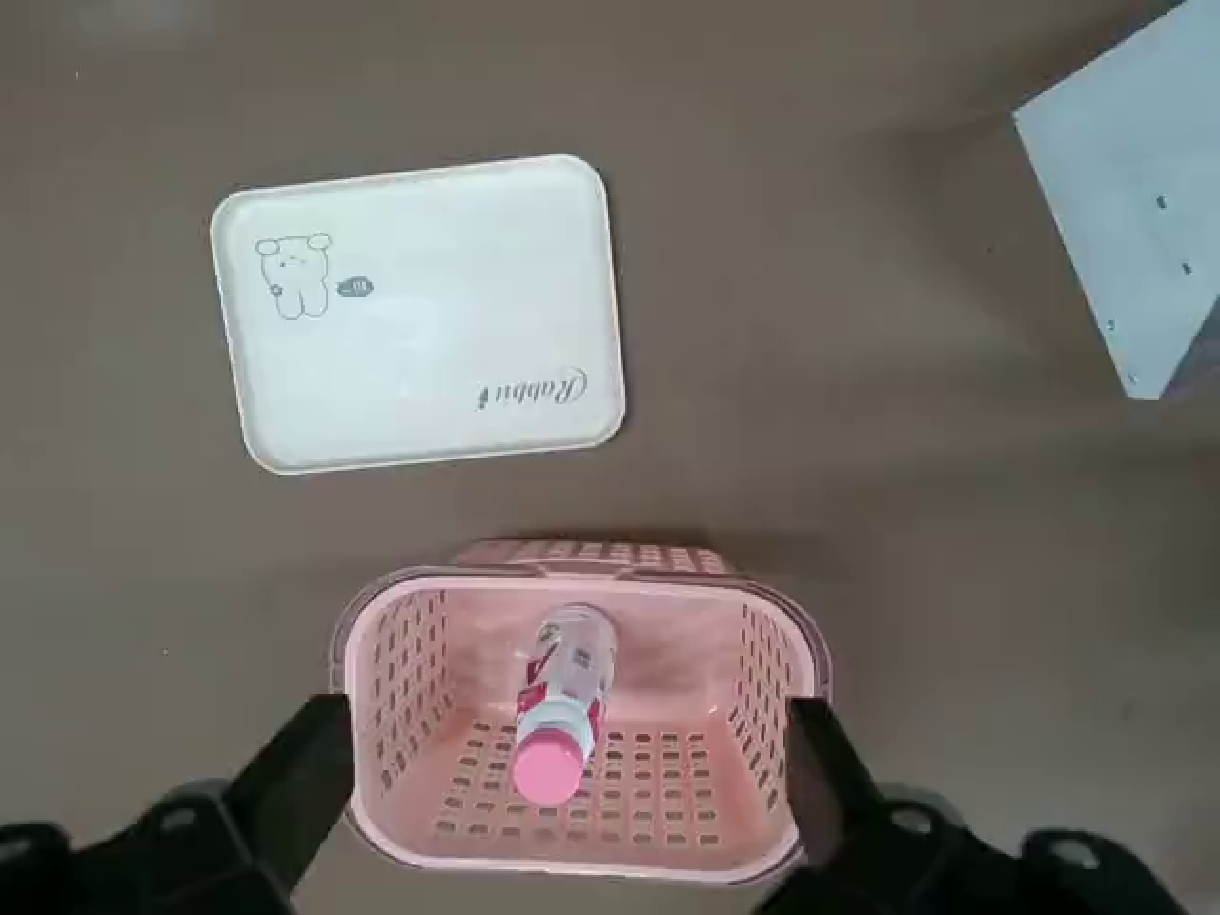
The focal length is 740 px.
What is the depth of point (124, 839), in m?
0.094
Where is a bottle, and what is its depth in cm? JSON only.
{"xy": [557, 708], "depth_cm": 43.9}
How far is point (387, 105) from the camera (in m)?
0.560
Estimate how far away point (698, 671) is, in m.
0.607
